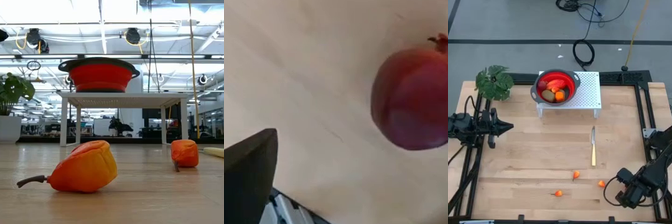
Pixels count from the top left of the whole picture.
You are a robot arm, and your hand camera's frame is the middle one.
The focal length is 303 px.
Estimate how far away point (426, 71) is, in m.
0.12
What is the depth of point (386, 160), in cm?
18.8
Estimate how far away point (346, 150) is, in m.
0.19
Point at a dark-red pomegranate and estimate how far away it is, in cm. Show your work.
Position in the image: (422, 98)
Edges: (422, 48), (424, 150)
Size in pixels = √((424 − 422)² + (150 − 48)²) = 102 px
Actual size ≈ 4.4 cm
Distance from the camera = focal length × actual size ÷ size in pixels = 303 × 4.4 ÷ 102 = 13.1 cm
